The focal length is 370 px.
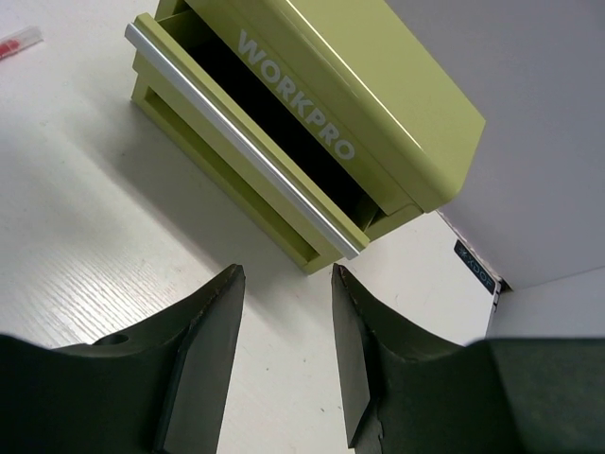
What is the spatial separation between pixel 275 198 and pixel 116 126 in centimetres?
19.0

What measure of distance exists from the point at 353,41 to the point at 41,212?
29.1 cm

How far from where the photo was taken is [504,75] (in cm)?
49.2

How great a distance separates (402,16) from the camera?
0.515m

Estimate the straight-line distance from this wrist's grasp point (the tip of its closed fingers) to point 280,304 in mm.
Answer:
257

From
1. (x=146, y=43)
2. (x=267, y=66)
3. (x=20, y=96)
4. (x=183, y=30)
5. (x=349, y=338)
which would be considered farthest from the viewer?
(x=20, y=96)

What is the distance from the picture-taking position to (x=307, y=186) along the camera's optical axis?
0.947 ft

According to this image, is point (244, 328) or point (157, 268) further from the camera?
point (244, 328)

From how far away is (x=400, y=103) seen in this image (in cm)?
28.6

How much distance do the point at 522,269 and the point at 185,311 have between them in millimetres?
697

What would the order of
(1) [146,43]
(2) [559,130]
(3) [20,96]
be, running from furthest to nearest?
1. (2) [559,130]
2. (3) [20,96]
3. (1) [146,43]

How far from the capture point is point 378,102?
27.1 centimetres

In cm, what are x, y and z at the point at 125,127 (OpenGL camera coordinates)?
(-18.4, 10.9, -38.1)

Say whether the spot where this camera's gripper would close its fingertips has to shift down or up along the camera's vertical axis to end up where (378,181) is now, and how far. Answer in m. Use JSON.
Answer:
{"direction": "up", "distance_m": 0.059}

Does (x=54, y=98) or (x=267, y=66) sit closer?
(x=267, y=66)

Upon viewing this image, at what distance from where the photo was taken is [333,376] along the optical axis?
0.398 m

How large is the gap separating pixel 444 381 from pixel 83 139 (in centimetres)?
39.8

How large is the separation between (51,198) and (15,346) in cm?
34.1

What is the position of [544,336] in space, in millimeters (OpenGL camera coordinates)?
(361, -155, -548)

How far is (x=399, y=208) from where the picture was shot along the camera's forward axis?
1.020 ft

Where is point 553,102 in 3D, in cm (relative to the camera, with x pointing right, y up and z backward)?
(33.0, 17.1, -48.1)

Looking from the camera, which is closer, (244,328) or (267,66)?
(267,66)

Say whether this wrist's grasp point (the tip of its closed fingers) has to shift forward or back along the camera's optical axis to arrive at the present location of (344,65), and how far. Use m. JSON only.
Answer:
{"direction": "forward", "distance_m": 0.117}

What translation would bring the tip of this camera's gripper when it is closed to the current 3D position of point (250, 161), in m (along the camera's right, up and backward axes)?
(-0.034, 0.072, -0.137)

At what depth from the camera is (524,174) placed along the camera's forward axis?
555 millimetres

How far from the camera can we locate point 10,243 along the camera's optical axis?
28.8 cm

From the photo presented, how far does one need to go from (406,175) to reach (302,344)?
211 mm
